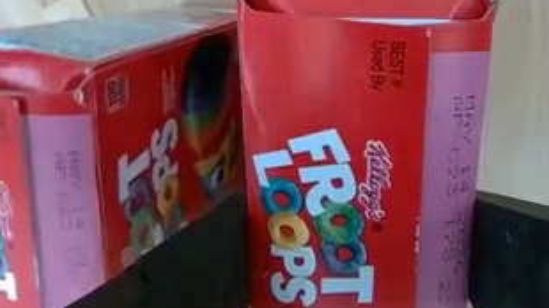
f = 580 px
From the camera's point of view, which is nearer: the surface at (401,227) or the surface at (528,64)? the surface at (401,227)
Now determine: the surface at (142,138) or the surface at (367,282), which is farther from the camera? the surface at (142,138)
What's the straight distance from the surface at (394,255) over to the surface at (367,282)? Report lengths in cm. about 0.6 centimeters
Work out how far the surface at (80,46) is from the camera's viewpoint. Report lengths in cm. about 12.0 centimeters
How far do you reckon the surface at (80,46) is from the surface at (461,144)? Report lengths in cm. about 7.9 centimeters
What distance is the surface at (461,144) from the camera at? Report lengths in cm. about 8.6 centimeters
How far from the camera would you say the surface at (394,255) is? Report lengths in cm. about 9.1 centimeters
